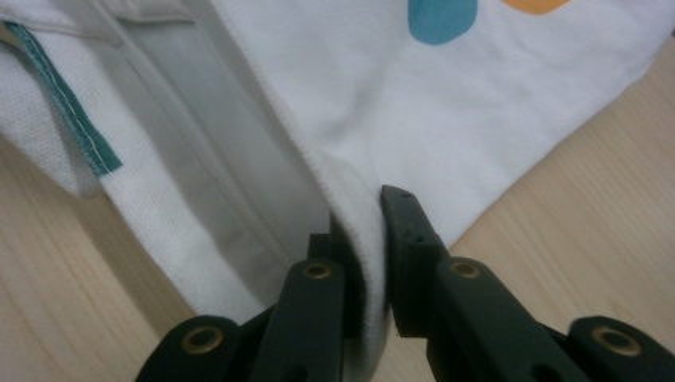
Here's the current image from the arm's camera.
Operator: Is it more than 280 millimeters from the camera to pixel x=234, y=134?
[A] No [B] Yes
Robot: [A] No
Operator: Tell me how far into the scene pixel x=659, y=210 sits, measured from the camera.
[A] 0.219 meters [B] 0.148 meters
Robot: [A] 0.219 meters
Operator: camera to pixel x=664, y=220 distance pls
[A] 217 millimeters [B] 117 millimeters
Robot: [A] 217 millimeters
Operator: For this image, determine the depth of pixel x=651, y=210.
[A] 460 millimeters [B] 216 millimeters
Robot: [B] 216 millimeters
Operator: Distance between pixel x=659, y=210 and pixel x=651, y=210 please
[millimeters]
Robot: 9 millimeters.
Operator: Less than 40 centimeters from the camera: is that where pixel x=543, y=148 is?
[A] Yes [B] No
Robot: [A] Yes
